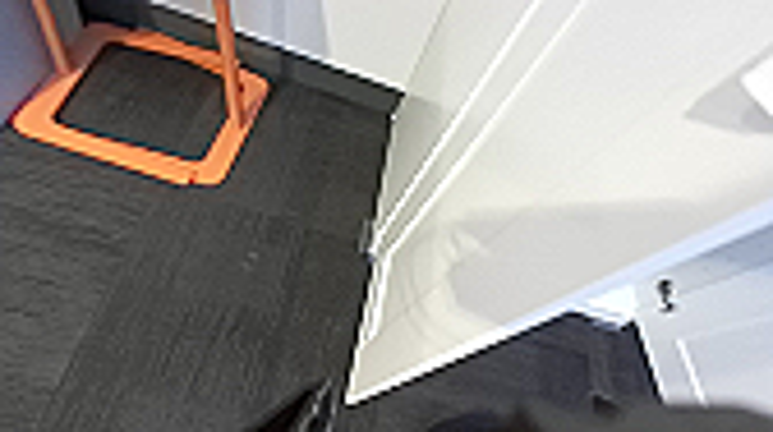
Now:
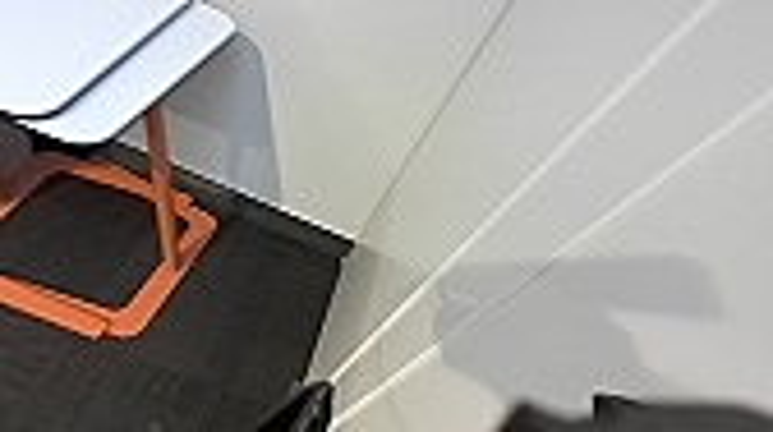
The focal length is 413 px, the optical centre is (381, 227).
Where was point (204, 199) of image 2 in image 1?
[251, 61]
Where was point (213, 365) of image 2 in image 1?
[292, 207]
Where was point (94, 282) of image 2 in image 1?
[170, 139]
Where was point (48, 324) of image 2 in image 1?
[142, 175]
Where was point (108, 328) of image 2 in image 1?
[193, 177]
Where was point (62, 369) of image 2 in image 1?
[163, 212]
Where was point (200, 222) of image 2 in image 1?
[251, 84]
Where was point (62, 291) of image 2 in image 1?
[145, 147]
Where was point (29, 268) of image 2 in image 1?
[110, 128]
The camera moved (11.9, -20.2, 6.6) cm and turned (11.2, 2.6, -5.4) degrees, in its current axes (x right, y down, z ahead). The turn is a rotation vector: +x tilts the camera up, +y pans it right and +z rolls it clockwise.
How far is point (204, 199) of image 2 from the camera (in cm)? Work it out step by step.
Same point in image 1: (251, 61)
Lens distortion: small
With the camera's turn undone = (251, 61) rotated by (-11.2, -2.6, 5.4) degrees = (250, 136)
Shift in y = 136 − 199 = -63 px
Pixels from centre = 136 − 227 = -91 px
Depth = (focal length × move down − pixels from centre × move ahead) ÷ shift = (413 × (-20.2) − (-91) × 6.6) ÷ (-63) = (-8342.6 − (-600.6)) ÷ (-63) = -7742 ÷ (-63) = 122.9 cm
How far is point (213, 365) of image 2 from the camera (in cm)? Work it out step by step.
Same point in image 1: (292, 207)
Lens distortion: small
With the camera's turn undone = (292, 207) rotated by (-11.2, -2.6, 5.4) degrees = (270, 279)
Shift in y = 279 − 365 = -86 px
Pixels from centre = 279 − 227 = 52 px
Depth = (focal length × move down − pixels from centre × move ahead) ÷ shift = (413 × (-20.2) − 52 × 6.6) ÷ (-86) = (-8342.6 − 343.2) ÷ (-86) = -8685.8 ÷ (-86) = 101.0 cm
